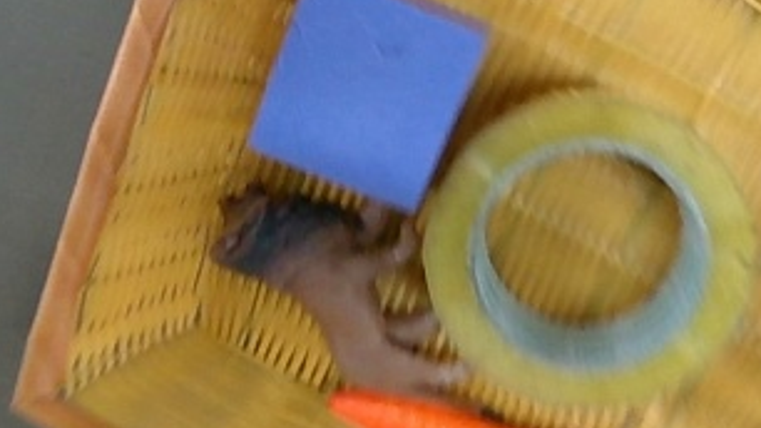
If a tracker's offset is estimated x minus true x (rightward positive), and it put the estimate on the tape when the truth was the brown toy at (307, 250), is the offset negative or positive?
positive
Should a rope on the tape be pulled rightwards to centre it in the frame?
no
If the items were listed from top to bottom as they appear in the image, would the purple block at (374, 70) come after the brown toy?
no
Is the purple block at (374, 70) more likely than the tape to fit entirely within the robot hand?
yes
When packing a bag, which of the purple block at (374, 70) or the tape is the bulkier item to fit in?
the tape
